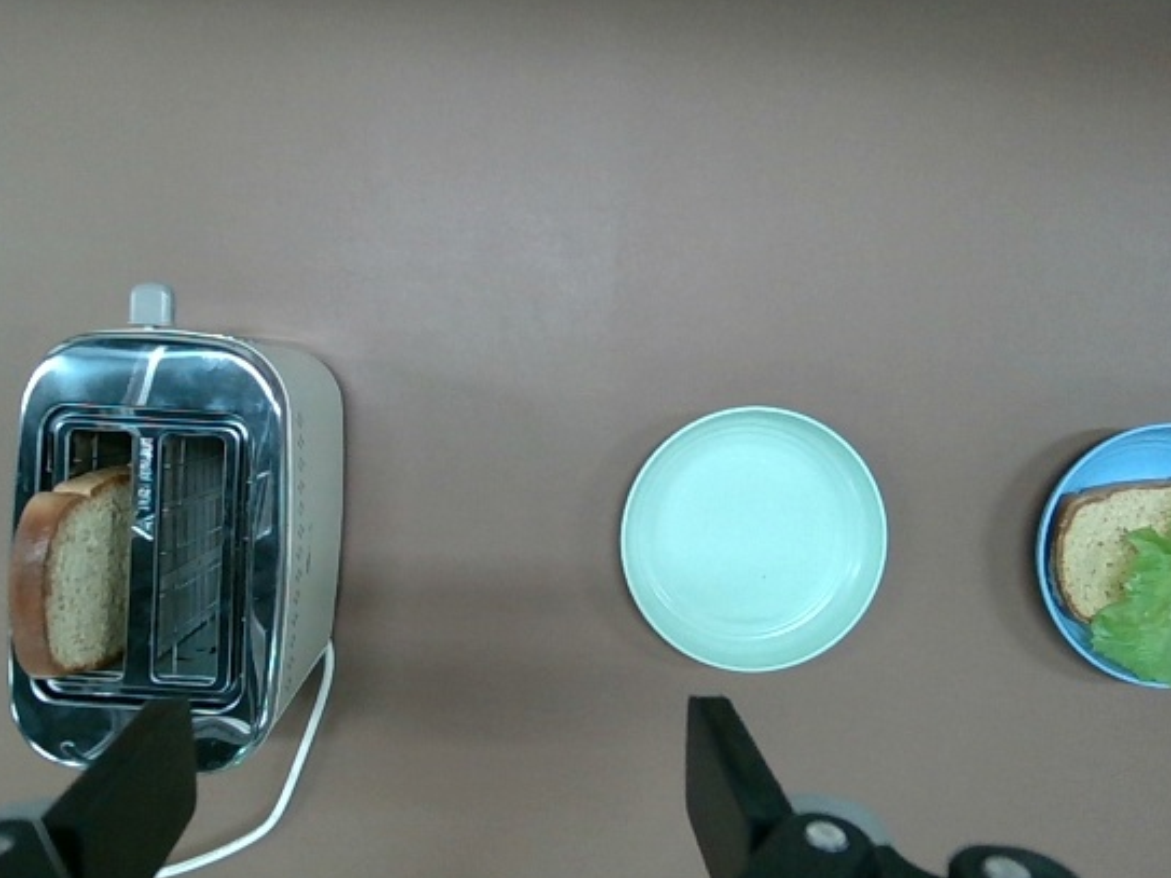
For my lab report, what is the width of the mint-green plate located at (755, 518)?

19.7 centimetres.

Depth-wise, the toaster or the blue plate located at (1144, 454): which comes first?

The toaster.

